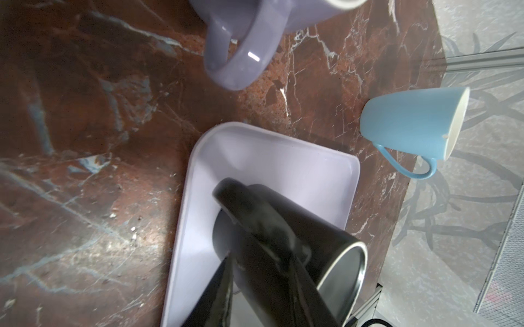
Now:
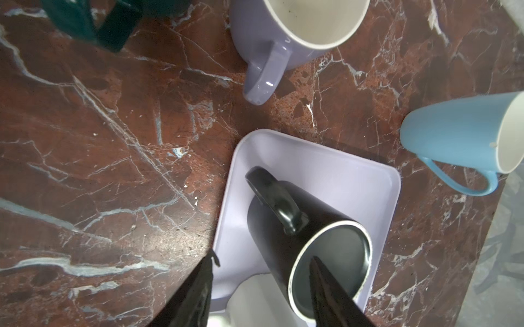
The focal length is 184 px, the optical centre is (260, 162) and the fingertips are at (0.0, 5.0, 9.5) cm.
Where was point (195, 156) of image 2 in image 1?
[126, 166]
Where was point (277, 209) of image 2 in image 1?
[268, 242]
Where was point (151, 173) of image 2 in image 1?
[37, 207]
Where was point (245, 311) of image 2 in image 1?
out of view
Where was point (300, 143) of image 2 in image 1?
[276, 138]
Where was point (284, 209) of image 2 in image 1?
[280, 243]
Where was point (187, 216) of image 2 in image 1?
[120, 259]
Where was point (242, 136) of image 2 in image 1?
[201, 132]
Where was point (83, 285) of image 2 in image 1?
out of view
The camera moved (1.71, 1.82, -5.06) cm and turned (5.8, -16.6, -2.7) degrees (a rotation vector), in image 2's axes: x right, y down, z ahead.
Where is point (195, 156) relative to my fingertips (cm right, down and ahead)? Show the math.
In image 1: (126, 166)
Lens distortion: small
Corrected for the turn = (126, 166) rotated by (-5.8, 16.6, 2.7) degrees = (194, 179)
Disparity in y = 179 - 156 = 23 px
Pixels from centre = 179 - 162 = 17 px
Depth = (focal length * move down - pixels from centre * move ahead) / disparity = (184 * 1.82 - 17 * (-5.06)) / 23 = (334.88 - (-86.02)) / 23 = 420.9 / 23 = 18.3 cm
Right of the camera = (x - centre x) * depth / focal length = (195 - 260) * 18.3 / 184 = -6.5 cm
Down from the camera = (y - centre y) * depth / focal length = (156 - 162) * 18.3 / 184 = -0.6 cm
Offset = (right, down, depth) - fingertips = (-6.5, -0.6, 18.3) - (0.0, 5.0, 9.5) = (-6.5, -5.6, 8.8) cm
Would closing now pinch that exact spot? no
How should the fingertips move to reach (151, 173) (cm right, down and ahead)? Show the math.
In image 1: (37, 207)
Lens distortion: small
Corrected for the turn = (37, 207) rotated by (-5.8, 16.6, 2.7) degrees = (132, 207)
Disparity in y = 207 - 173 = 34 px
Pixels from centre = 207 - 162 = 45 px
Depth = (focal length * move down - pixels from centre * move ahead) / disparity = (184 * 1.82 - 45 * (-5.06)) / 34 = (334.88 - (-227.7)) / 34 = 562.58 / 34 = 16.5 cm
Right of the camera = (x - centre x) * depth / focal length = (151 - 260) * 16.5 / 184 = -9.8 cm
Down from the camera = (y - centre y) * depth / focal length = (173 - 162) * 16.5 / 184 = 1.0 cm
Offset = (right, down, depth) - fingertips = (-9.8, 1.0, 16.5) - (0.0, 5.0, 9.5) = (-9.8, -4.0, 7.0) cm
Would closing now pinch that exact spot? no
